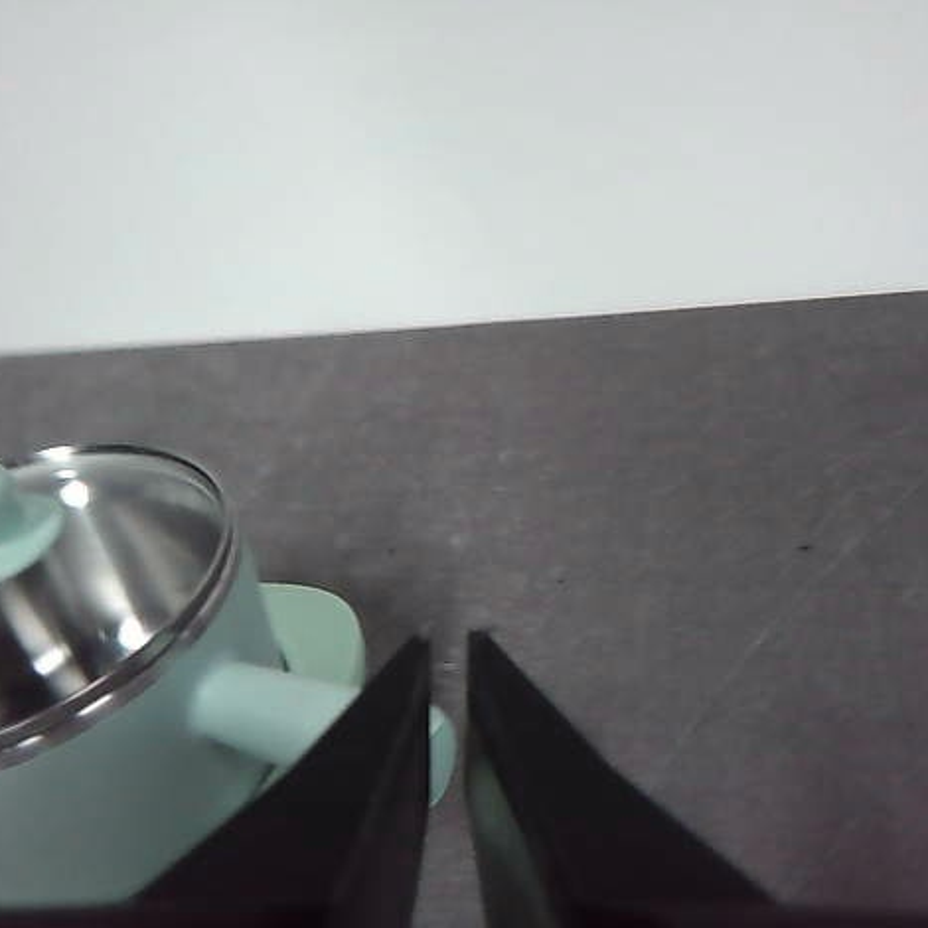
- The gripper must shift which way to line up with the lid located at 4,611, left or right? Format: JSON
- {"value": "left"}
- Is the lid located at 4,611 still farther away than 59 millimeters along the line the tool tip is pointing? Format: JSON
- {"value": true}
